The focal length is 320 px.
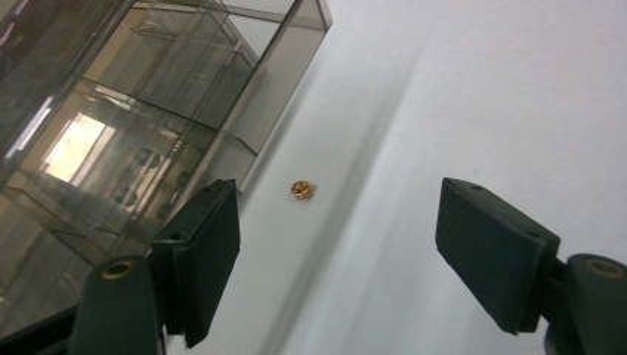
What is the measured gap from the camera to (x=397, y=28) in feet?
0.75

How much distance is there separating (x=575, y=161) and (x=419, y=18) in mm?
136

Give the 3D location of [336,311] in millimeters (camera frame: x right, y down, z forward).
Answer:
(13, 72, 172)

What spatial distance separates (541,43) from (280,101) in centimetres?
16.3

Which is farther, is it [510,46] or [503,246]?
[510,46]

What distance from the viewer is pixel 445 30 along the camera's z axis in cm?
21.4

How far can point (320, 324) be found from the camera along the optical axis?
0.566ft

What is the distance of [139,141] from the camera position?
0.19 meters

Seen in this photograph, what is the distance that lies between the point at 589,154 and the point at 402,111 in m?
0.10

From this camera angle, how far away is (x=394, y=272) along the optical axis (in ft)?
0.56

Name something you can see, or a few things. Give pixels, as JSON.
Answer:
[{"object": "clear box", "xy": [141, 139]}]

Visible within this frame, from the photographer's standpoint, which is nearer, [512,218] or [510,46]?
[512,218]

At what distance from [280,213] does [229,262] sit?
0.12 m

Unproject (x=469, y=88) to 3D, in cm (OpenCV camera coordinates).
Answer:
(9.6, -5.4, 19.4)

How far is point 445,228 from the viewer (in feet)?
0.30

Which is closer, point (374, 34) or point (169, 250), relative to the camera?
point (169, 250)

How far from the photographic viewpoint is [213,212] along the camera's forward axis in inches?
3.10

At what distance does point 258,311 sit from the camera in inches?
7.36
